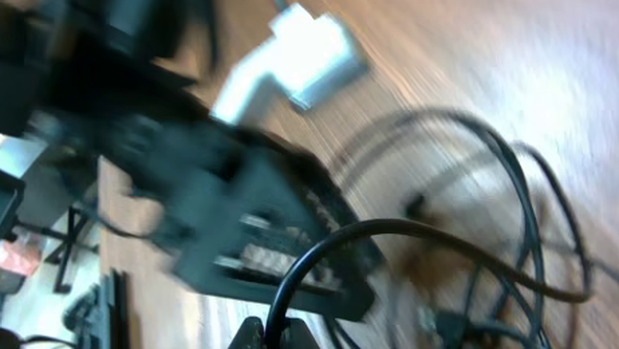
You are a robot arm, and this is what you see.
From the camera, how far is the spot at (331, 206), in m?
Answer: The spot at (331, 206) sits about 0.257 meters away.
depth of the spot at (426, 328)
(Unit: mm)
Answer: That's 260 millimeters.
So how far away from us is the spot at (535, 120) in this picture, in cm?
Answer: The camera is 27.2 centimeters from the spot at (535, 120).
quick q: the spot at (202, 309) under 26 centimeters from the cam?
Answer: Nope.
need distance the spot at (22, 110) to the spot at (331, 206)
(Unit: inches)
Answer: The distance is about 6.6 inches.
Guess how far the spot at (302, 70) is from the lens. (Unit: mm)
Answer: I'd estimate 201 millimeters.
